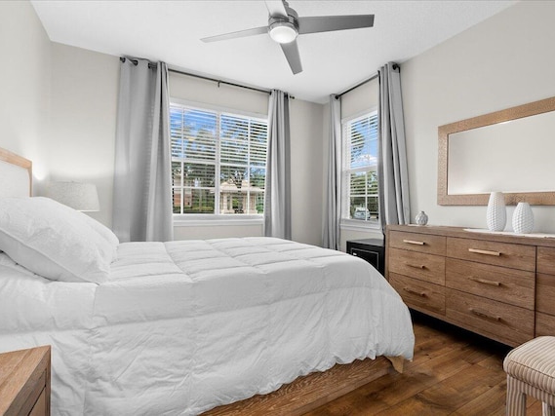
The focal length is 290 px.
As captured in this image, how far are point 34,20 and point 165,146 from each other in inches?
58.7

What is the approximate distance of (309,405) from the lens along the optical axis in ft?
4.75

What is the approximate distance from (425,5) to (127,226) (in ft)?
11.8

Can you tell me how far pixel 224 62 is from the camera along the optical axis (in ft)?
11.3

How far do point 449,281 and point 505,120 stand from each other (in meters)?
1.39

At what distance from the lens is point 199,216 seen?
12.9ft

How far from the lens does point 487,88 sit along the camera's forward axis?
8.09ft

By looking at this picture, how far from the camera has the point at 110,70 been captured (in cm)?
341

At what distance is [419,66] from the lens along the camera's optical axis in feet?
10.1

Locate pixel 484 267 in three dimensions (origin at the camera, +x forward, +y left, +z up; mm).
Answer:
(1953, -1426, -410)

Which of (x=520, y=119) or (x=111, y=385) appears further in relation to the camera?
(x=520, y=119)

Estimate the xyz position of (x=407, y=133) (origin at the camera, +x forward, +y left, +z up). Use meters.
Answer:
(3.22, -1.46, 0.83)

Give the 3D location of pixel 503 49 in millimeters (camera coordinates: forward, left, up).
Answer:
(2354, -1886, 1323)

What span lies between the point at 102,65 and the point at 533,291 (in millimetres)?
4404

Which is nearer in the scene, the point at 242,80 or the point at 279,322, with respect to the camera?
the point at 279,322

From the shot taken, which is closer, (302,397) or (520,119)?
(302,397)

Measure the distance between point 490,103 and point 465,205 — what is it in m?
0.89

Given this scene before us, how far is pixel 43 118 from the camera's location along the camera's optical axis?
9.71 feet

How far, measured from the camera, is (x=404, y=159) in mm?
3151

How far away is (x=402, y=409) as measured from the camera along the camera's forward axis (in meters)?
1.44

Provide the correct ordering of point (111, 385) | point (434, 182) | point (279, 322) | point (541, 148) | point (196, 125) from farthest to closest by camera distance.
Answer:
point (196, 125), point (434, 182), point (541, 148), point (279, 322), point (111, 385)

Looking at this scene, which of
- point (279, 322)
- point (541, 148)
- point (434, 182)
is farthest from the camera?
point (434, 182)

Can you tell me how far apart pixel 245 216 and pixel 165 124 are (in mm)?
1564
